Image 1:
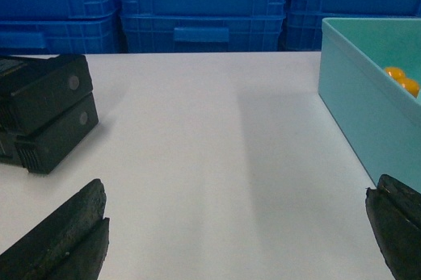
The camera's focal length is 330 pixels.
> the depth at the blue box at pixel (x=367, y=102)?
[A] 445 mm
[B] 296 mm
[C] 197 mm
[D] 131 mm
[B] 296 mm
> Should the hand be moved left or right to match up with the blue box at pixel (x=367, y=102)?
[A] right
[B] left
[A] right
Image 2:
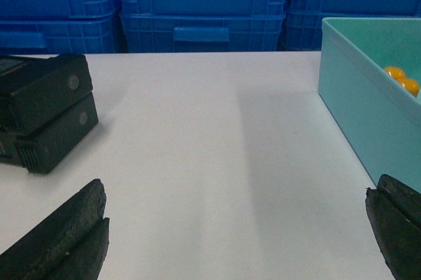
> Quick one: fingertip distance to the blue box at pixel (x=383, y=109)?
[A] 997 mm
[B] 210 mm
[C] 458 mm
[B] 210 mm
